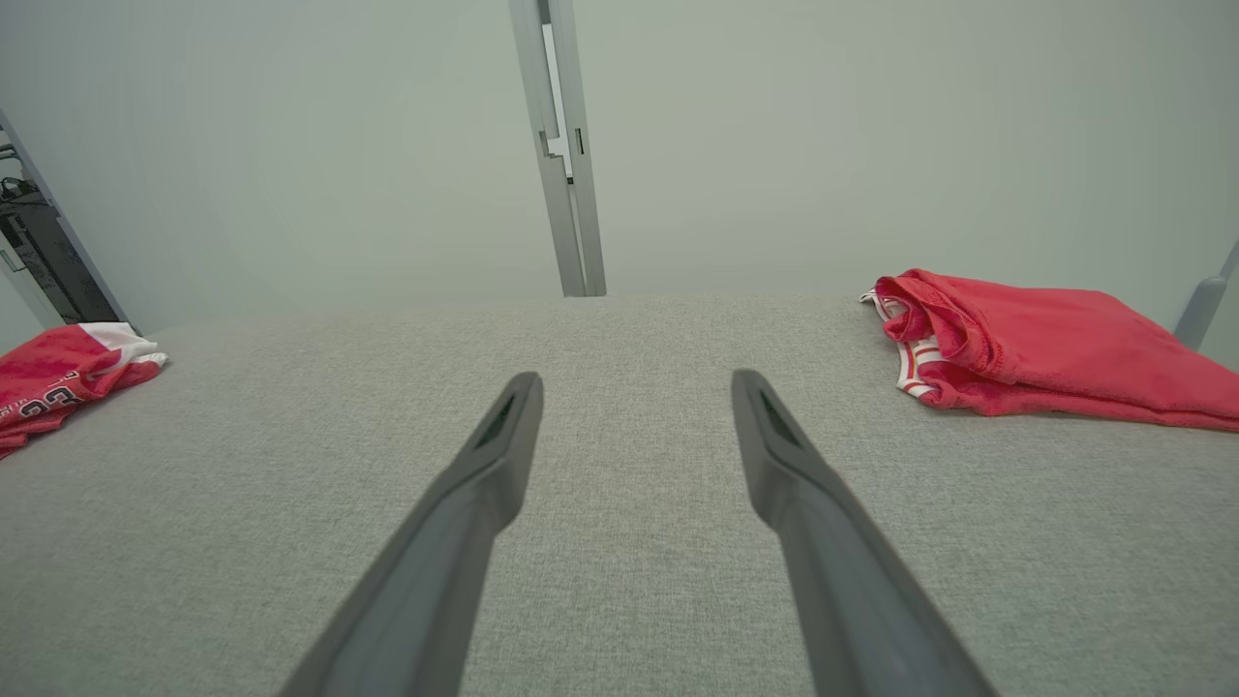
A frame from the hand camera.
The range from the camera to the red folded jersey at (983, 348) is 276 millimeters.
